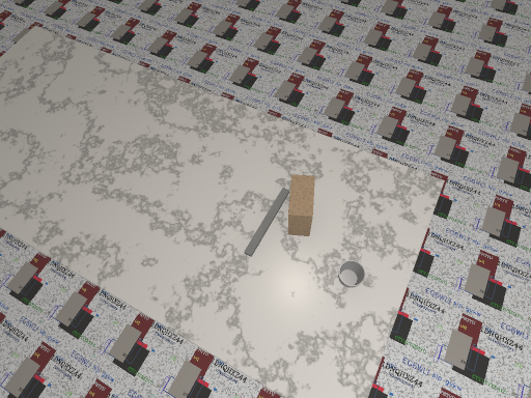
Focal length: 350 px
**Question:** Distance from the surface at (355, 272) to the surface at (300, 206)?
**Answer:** About 0.22m

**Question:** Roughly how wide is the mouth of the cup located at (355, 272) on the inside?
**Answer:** About 0.06m

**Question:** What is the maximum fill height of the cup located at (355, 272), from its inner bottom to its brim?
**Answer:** About 0.05m

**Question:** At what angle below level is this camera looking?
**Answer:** About 64 deg

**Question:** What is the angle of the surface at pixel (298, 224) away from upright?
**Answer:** About 0 deg

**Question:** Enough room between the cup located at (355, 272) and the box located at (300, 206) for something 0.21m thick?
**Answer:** No

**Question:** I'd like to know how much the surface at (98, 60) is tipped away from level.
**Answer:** About 0 deg

